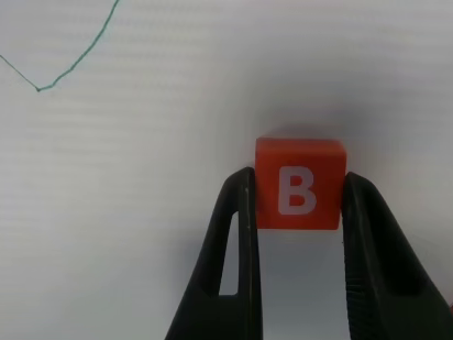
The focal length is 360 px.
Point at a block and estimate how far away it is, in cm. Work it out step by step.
Pixel: (300, 164)
Endpoints: (256, 183), (342, 185)
Apparent span = √((342 - 256)² + (185 - 183)²) = 86 px
Actual span ≈ 2.8 cm
Depth = focal length · actual span / apparent span = 360 · 2.8 / 86 = 11.7 cm
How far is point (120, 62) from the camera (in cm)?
11.7
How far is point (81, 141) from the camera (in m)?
0.13
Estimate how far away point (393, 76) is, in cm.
12.0
